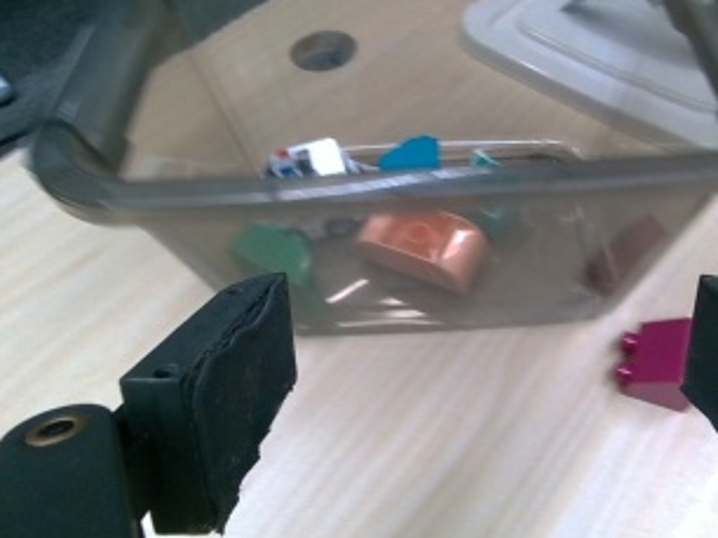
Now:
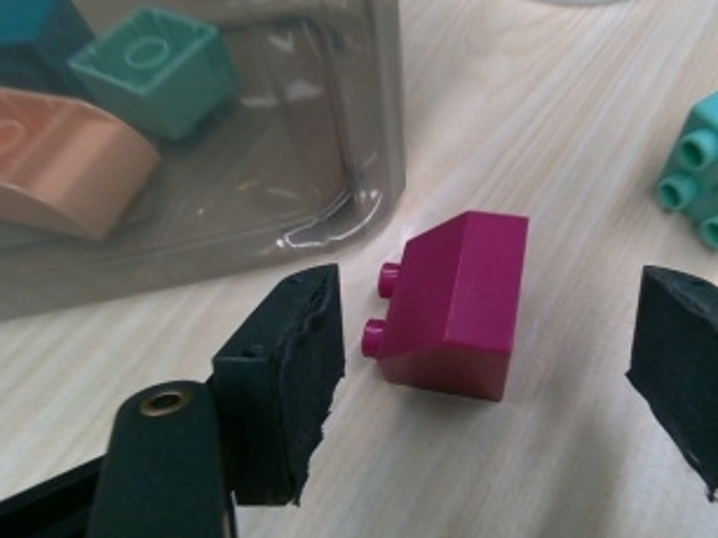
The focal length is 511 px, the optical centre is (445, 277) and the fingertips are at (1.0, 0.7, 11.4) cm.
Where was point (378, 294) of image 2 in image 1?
[618, 349]
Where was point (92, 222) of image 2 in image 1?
[457, 283]
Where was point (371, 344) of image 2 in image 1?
[628, 377]
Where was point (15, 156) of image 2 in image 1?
[429, 244]
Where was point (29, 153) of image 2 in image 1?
[436, 243]
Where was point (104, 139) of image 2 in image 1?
[473, 240]
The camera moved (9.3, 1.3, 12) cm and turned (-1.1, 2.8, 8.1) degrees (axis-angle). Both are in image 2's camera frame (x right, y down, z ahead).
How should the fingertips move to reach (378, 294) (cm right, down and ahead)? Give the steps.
Match in image 1: (618, 349)
Lens distortion: small
Without the rotation = (618, 349) rotated by (1.1, -2.8, -8.1) degrees = (598, 315)
Parallax in x = 598 − 378 = 220 px
Pixels from centre = 598 − 445 = 153 px
Depth = (focal length × move right − pixels from centre × move ahead) / parallax = (511 × 9.3 − 153 × 12) / 220 = (4752.3 − 1836) / 220 = 2916.3 / 220 = 13.3 cm
Right of the camera = (x − centre x) × depth / focal length = (378 − 445) × 13.3 / 511 = -1.7 cm
Down from the camera = (y − centre y) × depth / focal length = (294 − 277) × 13.3 / 511 = 0.4 cm
From the fingertips = (right, down, depth) − fingertips = (-1.7, 0.4, 13.3) − (1.0, 0.7, 11.4) = (-2.7, -0.3, 1.9) cm
Between the fingers? no
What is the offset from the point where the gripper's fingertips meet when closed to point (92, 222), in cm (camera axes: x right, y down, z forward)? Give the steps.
Match in image 1: (457, 283)
Lens distortion: small
Without the rotation = (457, 283) rotated by (1.1, -2.8, -8.1) degrees = (432, 273)
Parallax in x = 432 − 92 = 340 px
Pixels from centre = 432 − 445 = -13 px
Depth = (focal length × move right − pixels from centre × move ahead) / parallax = (511 × 9.3 − (-13) × 12) / 340 = (4752.3 − (-156)) / 340 = 4908.3 / 340 = 14.4 cm
Right of the camera = (x − centre x) × depth / focal length = (92 − 445) × 14.4 / 511 = -9.9 cm
Down from the camera = (y − centre y) × depth / focal length = (222 − 277) × 14.4 / 511 = -1.5 cm
From the fingertips = (right, down, depth) − fingertips = (-9.9, -1.5, 14.4) − (1.0, 0.7, 11.4) = (-10.9, -2.2, 3.0) cm
Between the fingers? no
